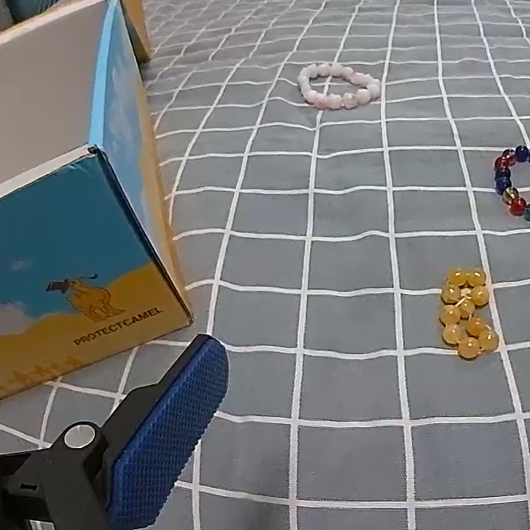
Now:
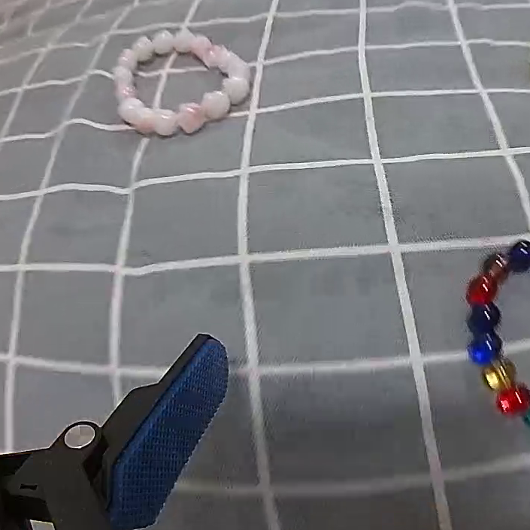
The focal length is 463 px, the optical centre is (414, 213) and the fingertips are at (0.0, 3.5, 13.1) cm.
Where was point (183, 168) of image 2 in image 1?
[348, 120]
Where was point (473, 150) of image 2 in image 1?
[499, 116]
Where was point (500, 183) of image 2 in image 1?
[513, 129]
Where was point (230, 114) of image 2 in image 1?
[370, 102]
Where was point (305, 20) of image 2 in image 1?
[407, 65]
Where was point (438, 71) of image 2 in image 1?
[482, 88]
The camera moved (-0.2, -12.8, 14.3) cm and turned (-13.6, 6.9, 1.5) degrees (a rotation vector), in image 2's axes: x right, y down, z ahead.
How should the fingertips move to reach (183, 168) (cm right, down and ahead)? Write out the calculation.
Same point in image 1: (348, 120)
Lens distortion: noticeable, but triangulation still works here
Corrected for the turn = (348, 120) rotated by (13.6, -6.9, -1.5) degrees = (277, -4)
Disparity in y = -4 − 168 = -172 px
Pixels from centre = -4 − 213 = -217 px
Depth = (focal length × move down − pixels from centre × move ahead) / disparity = (463 × (-12.8) − (-217) × 14.3) / (-172) = (-5926.4 − (-3103.1)) / (-172) = -2823.3 / (-172) = 16.4 cm
Right of the camera ≈ -9.0 cm
Down from the camera ≈ -1.7 cm
Offset = (right, down, depth) − fingertips = (-9.0, -1.7, 16.4) − (0.0, 3.5, 13.1) = (-9.0, -5.2, 3.3) cm
Is that point where the fingertips would close? no
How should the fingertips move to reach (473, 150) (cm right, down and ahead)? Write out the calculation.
Same point in image 1: (499, 116)
Lens distortion: small
Corrected for the turn = (499, 116) rotated by (13.6, -6.9, -1.5) degrees = (443, -6)
Disparity in y = -6 − 150 = -156 px
Pixels from centre = -6 − 213 = -219 px
Depth = (focal length × move down − pixels from centre × move ahead) / disparity = (463 × (-12.8) − (-219) × 14.3) / (-156) = (-5926.4 − (-3131.7)) / (-156) = -2794.7 / (-156) = 17.9 cm
Right of the camera = (x − centre x) × depth / focal length = (473 − 414) × 17.9 / 463 = 2.3 cm
Down from the camera = (y − centre y) × depth / focal length = (150 − 213) × 17.9 / 463 = -2.4 cm
Offset = (right, down, depth) − fingertips = (2.3, -2.4, 17.9) − (0.0, 3.5, 13.1) = (2.3, -5.9, 4.8) cm
Is that point where the fingertips would close? no
